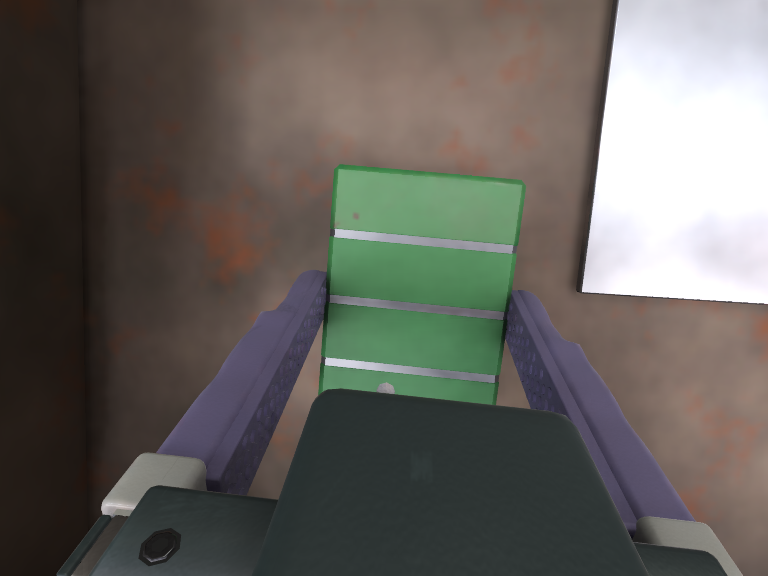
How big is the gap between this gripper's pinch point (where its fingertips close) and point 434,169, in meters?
0.07

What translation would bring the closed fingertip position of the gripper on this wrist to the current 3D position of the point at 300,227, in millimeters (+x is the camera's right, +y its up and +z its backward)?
(-55, 35, -45)

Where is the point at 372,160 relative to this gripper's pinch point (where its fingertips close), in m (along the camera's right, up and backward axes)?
(-0.018, 0.067, -0.038)

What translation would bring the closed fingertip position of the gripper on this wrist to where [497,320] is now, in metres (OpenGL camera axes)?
(0.030, -0.008, 0.011)

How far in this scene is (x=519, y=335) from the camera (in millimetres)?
143

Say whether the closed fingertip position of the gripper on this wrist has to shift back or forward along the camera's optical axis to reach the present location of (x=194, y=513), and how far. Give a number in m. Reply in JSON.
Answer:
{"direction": "back", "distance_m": 0.111}

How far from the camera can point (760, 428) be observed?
0.707ft

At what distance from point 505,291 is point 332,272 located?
0.07 meters

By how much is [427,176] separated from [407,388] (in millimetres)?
81

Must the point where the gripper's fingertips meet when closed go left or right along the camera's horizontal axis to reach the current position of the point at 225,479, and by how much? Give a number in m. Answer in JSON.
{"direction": "left", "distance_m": 0.042}

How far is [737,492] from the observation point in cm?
22.1

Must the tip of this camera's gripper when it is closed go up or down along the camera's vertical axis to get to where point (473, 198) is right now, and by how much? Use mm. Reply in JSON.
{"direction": "up", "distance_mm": 37}

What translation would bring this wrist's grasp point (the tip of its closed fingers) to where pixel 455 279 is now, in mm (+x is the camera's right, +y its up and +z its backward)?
(14, 8, 12)

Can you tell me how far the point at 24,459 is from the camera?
0.20m

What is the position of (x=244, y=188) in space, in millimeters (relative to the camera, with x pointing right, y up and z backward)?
(-71, 50, -212)

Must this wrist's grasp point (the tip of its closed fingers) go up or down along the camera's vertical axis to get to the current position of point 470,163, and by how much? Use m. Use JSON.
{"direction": "up", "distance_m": 0.065}

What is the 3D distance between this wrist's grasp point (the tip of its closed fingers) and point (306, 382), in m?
0.09

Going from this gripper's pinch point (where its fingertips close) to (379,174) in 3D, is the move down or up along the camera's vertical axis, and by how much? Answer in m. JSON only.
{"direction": "up", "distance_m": 0.046}

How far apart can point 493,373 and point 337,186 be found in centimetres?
9.2

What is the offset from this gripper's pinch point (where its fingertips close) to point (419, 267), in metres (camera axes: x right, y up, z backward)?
(0.000, 0.012, 0.012)
